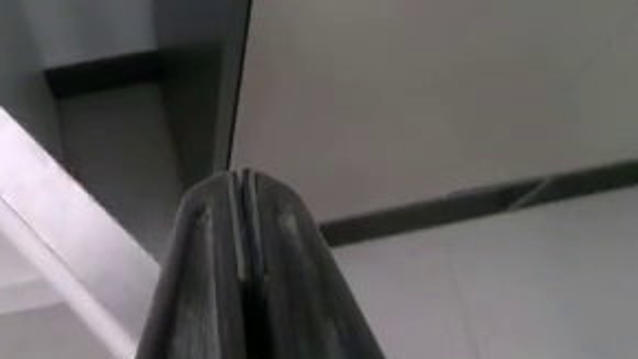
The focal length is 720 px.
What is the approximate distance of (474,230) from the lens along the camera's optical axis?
3.431 feet

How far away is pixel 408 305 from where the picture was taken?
3.245 feet

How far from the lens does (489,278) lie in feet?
3.353

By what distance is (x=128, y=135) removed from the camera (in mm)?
1032

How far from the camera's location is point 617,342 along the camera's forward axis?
105.1 cm

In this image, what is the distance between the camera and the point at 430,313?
0.992 meters

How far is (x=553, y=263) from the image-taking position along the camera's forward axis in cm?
105.6

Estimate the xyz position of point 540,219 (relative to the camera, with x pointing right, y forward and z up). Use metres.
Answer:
(0.300, 1.067, -0.057)

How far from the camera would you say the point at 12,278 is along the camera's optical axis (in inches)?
29.25

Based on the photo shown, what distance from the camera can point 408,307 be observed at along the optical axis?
98.8cm
